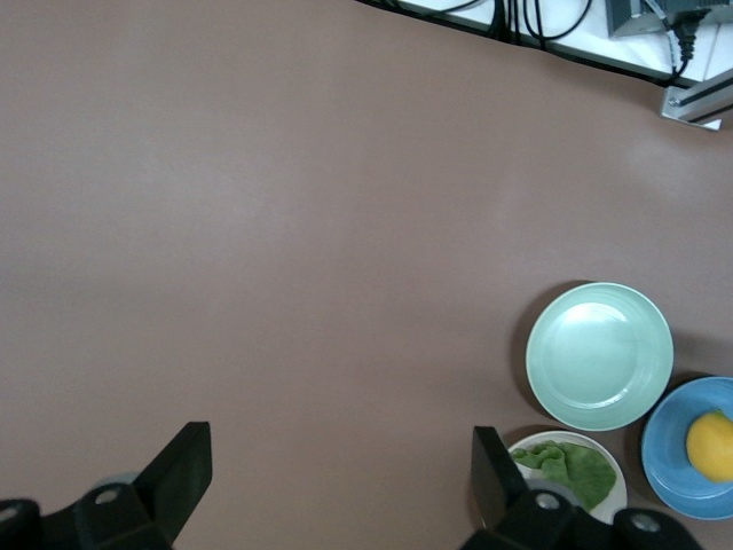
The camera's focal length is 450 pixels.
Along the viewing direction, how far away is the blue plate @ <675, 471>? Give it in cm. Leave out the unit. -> 60.7
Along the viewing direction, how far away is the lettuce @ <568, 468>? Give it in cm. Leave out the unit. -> 59.2
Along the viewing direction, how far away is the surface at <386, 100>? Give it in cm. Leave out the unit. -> 57.3
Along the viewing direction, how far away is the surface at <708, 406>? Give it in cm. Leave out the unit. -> 60.0
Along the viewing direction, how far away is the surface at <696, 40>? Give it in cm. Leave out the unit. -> 57.7
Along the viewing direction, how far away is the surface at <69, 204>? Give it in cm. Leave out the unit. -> 56.1
